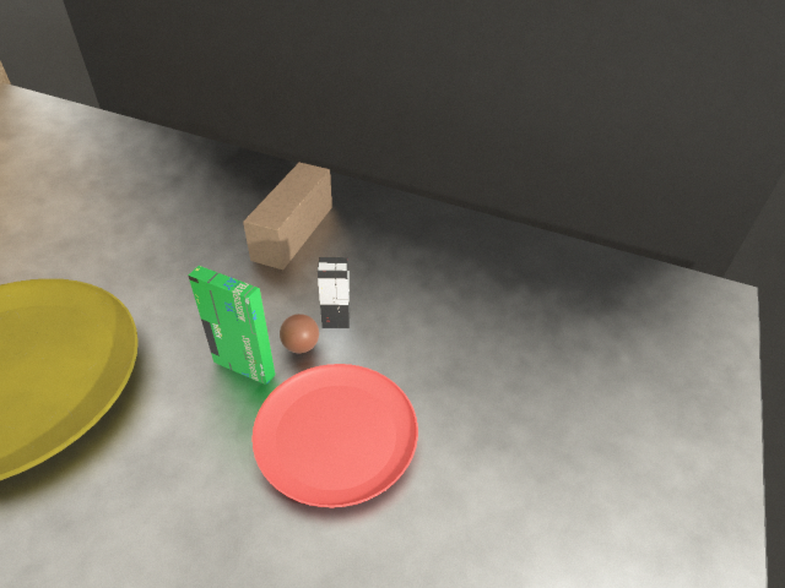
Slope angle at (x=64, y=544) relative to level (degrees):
0 deg
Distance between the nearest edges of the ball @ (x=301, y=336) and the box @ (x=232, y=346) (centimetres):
2.2 centimeters
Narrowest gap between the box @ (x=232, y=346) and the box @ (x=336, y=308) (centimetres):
7.0 centimeters
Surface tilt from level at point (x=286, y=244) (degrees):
90 deg
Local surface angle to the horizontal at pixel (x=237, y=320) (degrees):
90 deg
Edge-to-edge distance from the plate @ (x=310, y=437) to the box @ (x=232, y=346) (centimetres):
1.5 centimeters
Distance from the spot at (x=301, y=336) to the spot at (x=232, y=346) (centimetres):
6.1 centimeters
